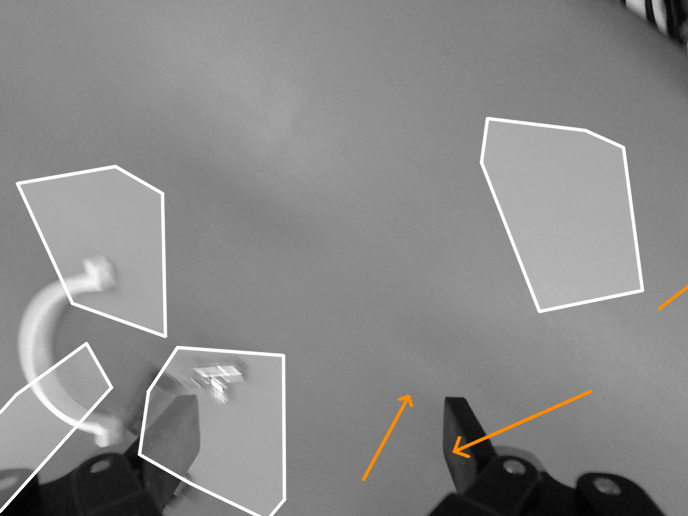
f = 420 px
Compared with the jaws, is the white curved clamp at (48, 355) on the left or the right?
left
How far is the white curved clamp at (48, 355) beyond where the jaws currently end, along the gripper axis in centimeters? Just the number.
28.9
